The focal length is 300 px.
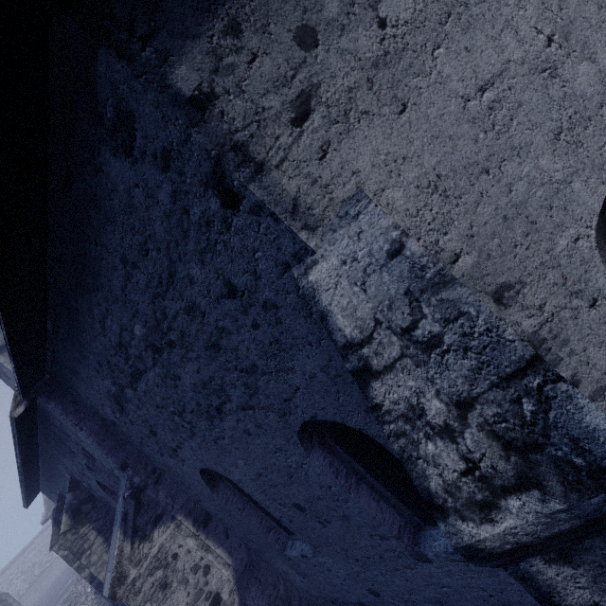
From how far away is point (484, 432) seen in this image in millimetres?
1115

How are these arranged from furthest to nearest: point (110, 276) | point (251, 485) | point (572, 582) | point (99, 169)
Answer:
point (251, 485) → point (110, 276) → point (99, 169) → point (572, 582)

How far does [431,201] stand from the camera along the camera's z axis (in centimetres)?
195

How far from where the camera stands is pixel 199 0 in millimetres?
1840

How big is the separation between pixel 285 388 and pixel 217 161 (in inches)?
76.9

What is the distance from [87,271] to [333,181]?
2.82m

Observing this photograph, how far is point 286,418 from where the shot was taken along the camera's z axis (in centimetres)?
306

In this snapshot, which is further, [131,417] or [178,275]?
[131,417]

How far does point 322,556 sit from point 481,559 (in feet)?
14.8

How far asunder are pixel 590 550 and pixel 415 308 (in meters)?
1.03

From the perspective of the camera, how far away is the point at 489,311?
1197 mm

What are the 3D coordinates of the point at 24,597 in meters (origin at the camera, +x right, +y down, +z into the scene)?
(-51.16, 54.12, 55.59)

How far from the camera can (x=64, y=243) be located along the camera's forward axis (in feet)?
10.2

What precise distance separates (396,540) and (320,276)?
334 centimetres

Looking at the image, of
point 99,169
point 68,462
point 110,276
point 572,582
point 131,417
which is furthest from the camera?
point 68,462

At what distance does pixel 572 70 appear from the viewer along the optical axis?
1.93 meters

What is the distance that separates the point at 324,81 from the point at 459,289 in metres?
1.54

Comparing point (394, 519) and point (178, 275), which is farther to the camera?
point (394, 519)

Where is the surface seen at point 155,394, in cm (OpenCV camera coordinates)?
(-198, 123, 407)

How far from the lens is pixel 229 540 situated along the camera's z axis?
5.82 m

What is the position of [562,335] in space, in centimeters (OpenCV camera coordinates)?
(173, 22, 202)

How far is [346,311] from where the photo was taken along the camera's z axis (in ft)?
5.49

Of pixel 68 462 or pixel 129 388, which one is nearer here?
pixel 129 388
